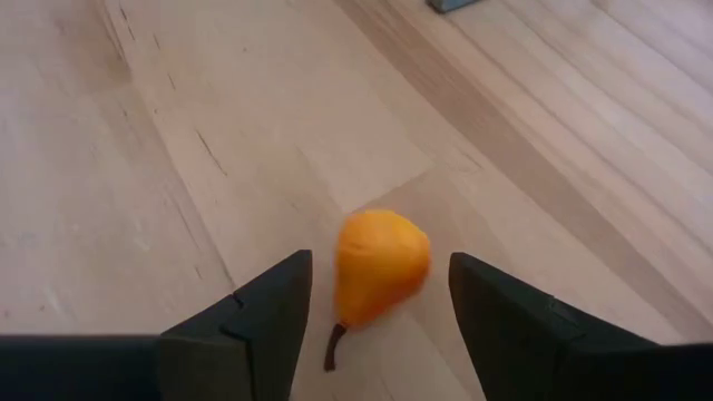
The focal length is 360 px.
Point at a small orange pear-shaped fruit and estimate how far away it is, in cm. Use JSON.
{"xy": [382, 262], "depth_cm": 10.4}
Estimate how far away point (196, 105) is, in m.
0.157
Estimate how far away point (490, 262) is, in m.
0.135
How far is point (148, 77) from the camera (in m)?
0.162
